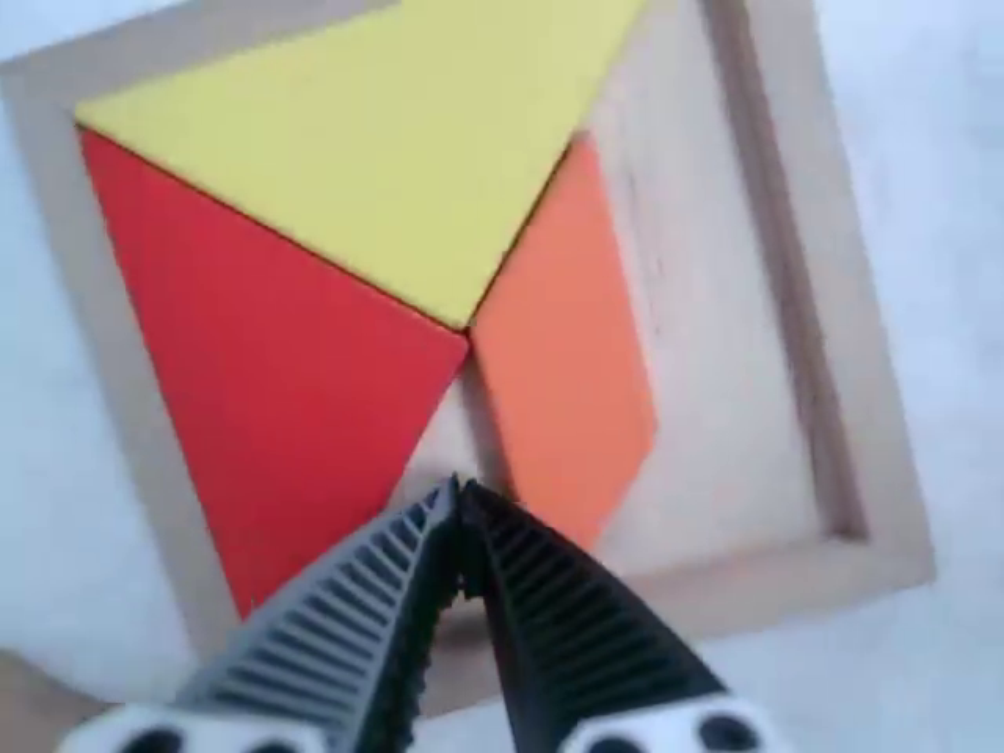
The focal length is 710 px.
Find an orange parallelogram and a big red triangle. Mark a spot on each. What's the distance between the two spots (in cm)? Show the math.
Orange parallelogram: at (563, 361), depth ≈ 11.4 cm
Big red triangle: at (265, 407), depth ≈ 11.5 cm
Difference across the image ≈ 4.9 cm
Depth difference = 11.5 - 11.4 = 0.1 cm
Total distance = √(difference across the image² + depth difference²) = √(4.9² + 0.1²) = 4.9 cm
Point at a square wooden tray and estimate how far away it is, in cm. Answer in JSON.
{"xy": [871, 457], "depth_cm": 11.6}
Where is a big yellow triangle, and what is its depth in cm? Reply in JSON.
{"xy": [394, 141], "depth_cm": 11.0}
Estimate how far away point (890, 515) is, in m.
0.117
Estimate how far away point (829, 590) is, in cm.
12.1
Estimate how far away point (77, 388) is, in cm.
12.0
